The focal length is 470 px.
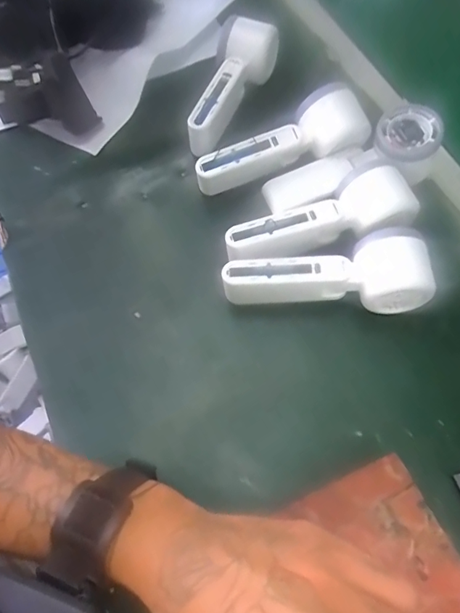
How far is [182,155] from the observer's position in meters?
0.456

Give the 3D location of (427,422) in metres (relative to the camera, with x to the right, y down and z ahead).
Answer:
(0.152, 0.089, 0.362)

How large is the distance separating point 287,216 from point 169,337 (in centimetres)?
14.3

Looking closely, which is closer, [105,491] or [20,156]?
[105,491]

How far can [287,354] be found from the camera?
390mm

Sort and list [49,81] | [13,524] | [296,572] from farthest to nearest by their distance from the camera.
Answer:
[49,81] → [13,524] → [296,572]

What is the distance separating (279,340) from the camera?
0.396 m

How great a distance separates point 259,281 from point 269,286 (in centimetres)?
1.1

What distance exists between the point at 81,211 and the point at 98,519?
0.284 m

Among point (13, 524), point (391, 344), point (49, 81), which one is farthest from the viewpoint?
point (49, 81)

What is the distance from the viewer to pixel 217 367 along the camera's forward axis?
389mm

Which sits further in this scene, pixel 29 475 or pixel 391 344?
pixel 391 344

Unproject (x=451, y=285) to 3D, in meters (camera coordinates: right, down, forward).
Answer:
(0.190, -0.018, 0.404)

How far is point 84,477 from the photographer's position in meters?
0.274

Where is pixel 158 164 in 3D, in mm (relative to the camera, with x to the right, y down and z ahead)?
(-70, -138, 461)

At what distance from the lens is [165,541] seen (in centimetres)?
25.0

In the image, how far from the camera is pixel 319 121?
0.427 metres

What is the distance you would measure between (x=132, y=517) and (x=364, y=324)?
0.771 feet

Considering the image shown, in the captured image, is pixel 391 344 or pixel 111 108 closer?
pixel 391 344

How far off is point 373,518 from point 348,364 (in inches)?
4.75

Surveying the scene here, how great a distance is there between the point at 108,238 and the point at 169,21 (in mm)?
255

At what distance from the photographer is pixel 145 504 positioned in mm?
267

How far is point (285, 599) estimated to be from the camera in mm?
215
